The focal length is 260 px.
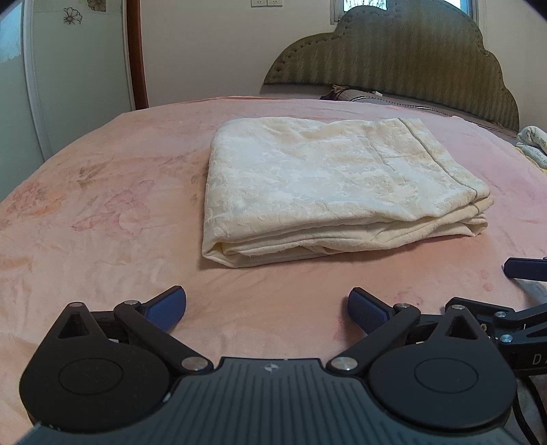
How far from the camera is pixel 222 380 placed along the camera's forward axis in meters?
0.06

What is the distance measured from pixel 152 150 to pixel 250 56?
116.9 cm

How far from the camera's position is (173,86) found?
1.24 meters

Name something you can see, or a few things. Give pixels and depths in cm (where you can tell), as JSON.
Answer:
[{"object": "cream patterned pants", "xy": [328, 185], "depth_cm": 20.8}, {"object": "pillow", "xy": [386, 99]}, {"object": "wardrobe door", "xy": [79, 55]}, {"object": "pink bedspread", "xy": [102, 205], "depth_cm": 22.4}, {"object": "green padded headboard", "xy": [410, 51], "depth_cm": 105.6}, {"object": "wooden post", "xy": [136, 51], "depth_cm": 103.4}]

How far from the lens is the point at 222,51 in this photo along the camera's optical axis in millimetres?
1127

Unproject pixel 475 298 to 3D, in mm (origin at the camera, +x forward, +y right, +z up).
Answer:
(140, 153, -51)

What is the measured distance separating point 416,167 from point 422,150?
0.04 metres

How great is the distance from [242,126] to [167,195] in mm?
117

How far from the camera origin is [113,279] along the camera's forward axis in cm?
15.2

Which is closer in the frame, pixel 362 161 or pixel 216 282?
pixel 216 282

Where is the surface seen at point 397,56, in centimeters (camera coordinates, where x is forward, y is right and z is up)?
(108.8, 72.7, 100.5)

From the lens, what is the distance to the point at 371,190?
0.21m

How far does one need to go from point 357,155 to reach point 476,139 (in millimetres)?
534

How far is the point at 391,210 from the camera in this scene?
0.16 metres

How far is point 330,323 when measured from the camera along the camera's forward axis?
136 millimetres

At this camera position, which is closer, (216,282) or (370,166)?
(216,282)

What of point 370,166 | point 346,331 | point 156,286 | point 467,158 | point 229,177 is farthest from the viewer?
point 467,158

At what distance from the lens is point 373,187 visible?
20.9cm
